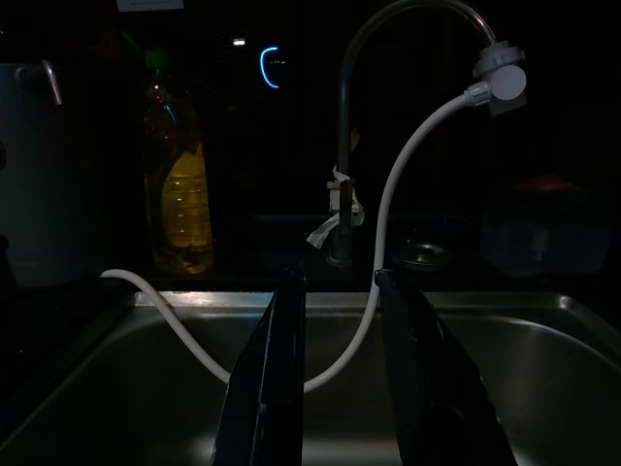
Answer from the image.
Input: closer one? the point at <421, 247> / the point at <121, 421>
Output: The point at <121, 421> is closest.
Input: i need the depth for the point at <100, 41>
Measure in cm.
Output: I'd say 48.3cm.
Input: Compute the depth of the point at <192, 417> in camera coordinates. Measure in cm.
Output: Roughly 47.1cm.
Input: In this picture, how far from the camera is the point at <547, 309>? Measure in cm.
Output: 45.6cm, roughly.
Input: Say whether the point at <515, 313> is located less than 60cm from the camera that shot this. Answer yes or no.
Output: yes
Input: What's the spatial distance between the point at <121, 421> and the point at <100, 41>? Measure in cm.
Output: Best guess: 44.3cm.
